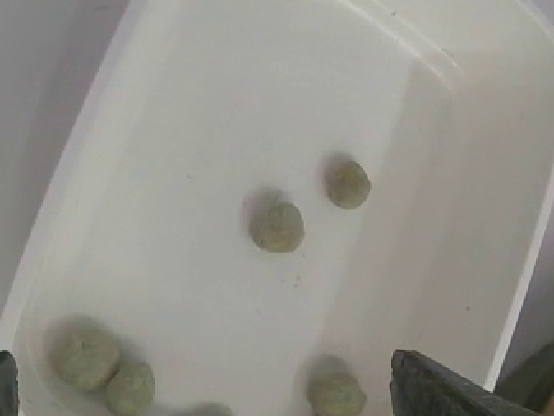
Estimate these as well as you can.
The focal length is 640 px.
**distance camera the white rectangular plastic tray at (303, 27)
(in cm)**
Roughly 42.1 centimetres

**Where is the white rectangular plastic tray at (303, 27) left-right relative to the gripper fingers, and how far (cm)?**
Right: 6.4 centimetres

